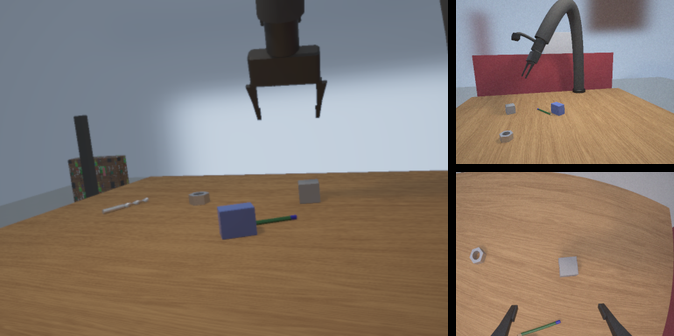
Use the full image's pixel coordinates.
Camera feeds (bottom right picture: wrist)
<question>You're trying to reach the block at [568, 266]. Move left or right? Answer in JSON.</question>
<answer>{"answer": "right"}</answer>
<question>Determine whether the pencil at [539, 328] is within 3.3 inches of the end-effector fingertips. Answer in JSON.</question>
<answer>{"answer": false}</answer>
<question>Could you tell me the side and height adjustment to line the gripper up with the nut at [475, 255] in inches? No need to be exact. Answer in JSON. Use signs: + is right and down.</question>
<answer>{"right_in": -8, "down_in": 0}</answer>
